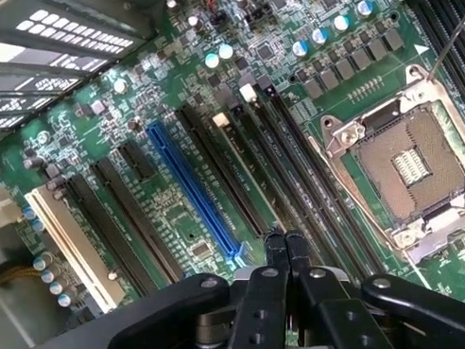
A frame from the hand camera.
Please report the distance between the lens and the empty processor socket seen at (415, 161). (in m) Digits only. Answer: 0.217
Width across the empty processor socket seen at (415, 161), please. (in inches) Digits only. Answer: 1.9
